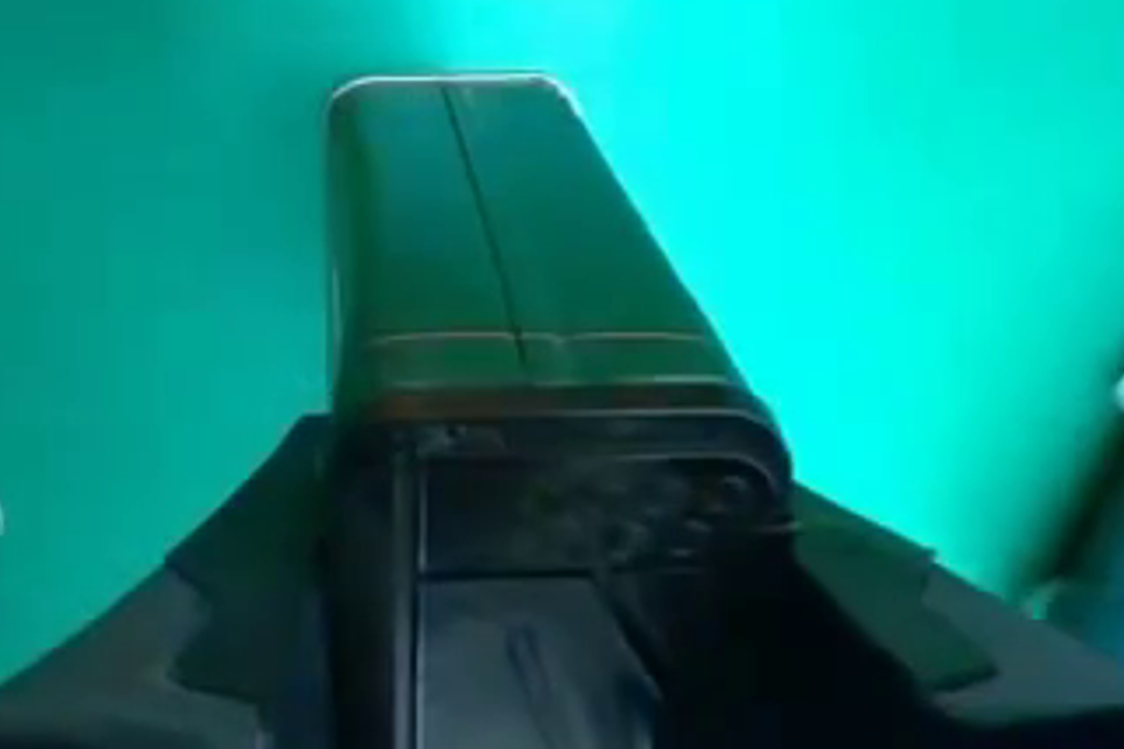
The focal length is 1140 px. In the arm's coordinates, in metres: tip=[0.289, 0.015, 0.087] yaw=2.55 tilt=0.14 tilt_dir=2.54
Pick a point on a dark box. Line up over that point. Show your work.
Dark box: at (477, 253)
Where the gripper would land: (506, 469)
Error right in the picture ≈ -0.004 m
Error up in the picture ≈ 0.022 m
Picture right, in the arm's axes = (cos(yaw), sin(yaw)) = (cos(2.55), sin(2.55)) = (-0.830, 0.558)
Picture up, in the arm's axes = (-sin(yaw), cos(yaw)) = (-0.558, -0.830)
Move = error right · picture right + error up · picture up = -0.004 · (-0.830, 0.558) + 0.022 · (-0.558, -0.830) = (-0.009, -0.020) m
Target = tip + move = (0.289, 0.015) + (-0.009, -0.020) = (0.280, -0.005) m
Distance to move = √((-0.009)² + (-0.020)²) = 0.022 m
Lined up to begin with (within 0.02 m)? 0.022 ≥ 0.02, so no
